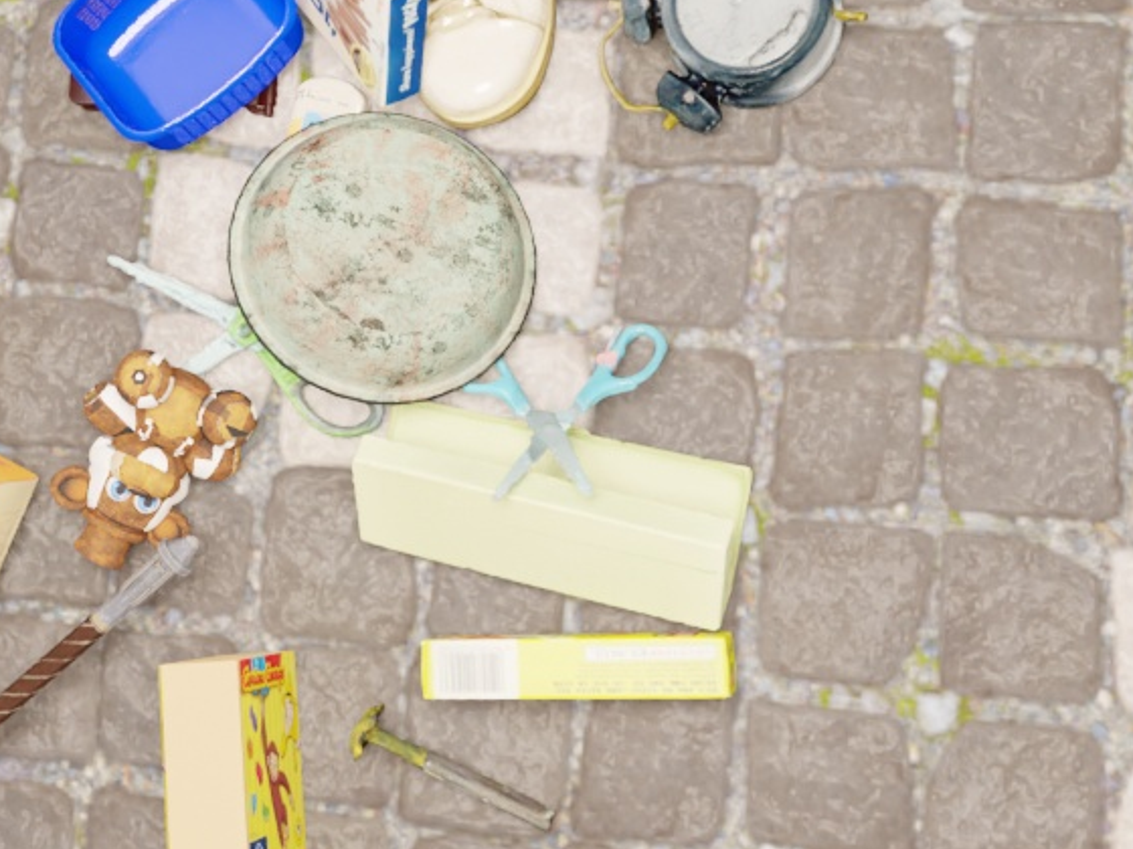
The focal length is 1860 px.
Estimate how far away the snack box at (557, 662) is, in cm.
89.5
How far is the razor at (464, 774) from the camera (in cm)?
90.8
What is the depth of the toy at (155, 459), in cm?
95.1
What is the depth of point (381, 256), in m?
0.902
